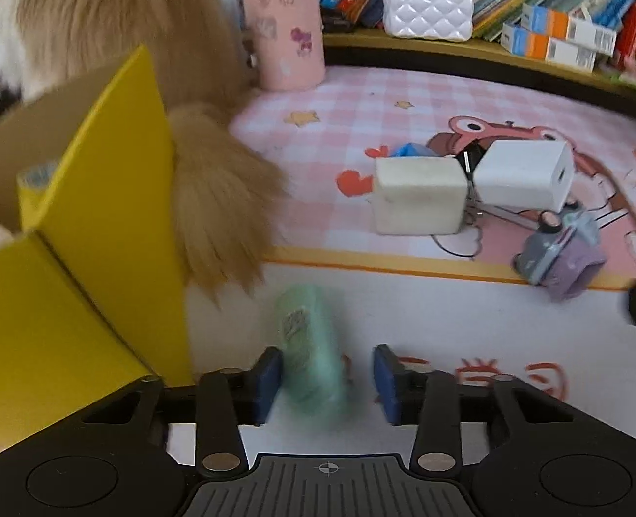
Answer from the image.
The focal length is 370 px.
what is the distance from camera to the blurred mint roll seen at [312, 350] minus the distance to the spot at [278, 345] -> Approx. -3.7 centimetres
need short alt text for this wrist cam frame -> Open gripper over a cluttered desk with a cartoon mat
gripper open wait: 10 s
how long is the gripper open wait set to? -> 10 s
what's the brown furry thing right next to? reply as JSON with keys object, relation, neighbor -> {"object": "brown furry thing", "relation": "next to", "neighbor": "yellow box"}
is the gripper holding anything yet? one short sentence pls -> No, its jaws are open and it isn't holding anything.
